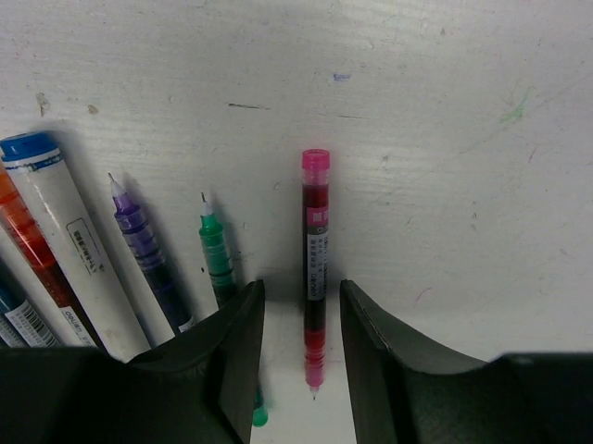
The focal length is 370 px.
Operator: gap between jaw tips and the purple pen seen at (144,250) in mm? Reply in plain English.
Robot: The purple pen seen at (144,250) is 60 millimetres away.
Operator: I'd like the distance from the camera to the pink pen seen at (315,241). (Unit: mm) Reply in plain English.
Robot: Somewhere near 132 millimetres.
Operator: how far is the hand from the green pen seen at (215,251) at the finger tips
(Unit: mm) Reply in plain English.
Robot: It's 36 millimetres.
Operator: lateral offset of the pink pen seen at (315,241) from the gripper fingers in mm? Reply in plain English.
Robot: I'd say 6 millimetres to the right.
